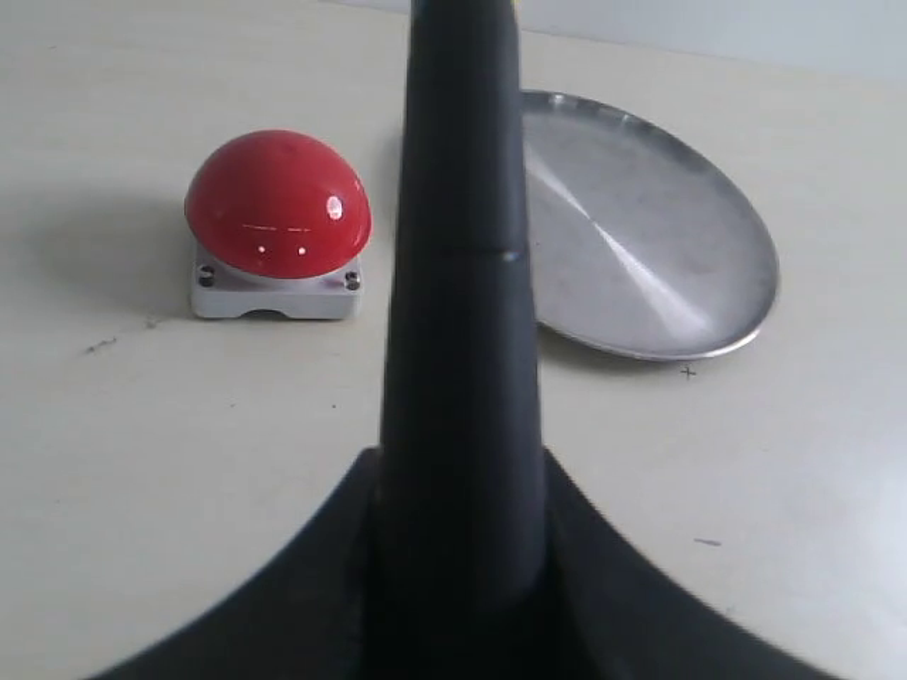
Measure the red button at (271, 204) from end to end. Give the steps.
Physical size ≈ 8.8 cm
Endpoints: (186, 204), (367, 204)
Size in pixels = 367 - 186 = 181 px
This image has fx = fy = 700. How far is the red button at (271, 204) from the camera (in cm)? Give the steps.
Distance = focal length * physical size / size in pixels = 700 * 8.8 / 181 = 34.0 cm
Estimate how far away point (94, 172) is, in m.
0.404
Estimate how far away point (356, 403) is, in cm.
34.5
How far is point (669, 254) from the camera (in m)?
0.488
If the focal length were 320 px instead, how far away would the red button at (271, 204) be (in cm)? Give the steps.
Distance = focal length * physical size / size in pixels = 320 * 8.8 / 181 = 15.6 cm
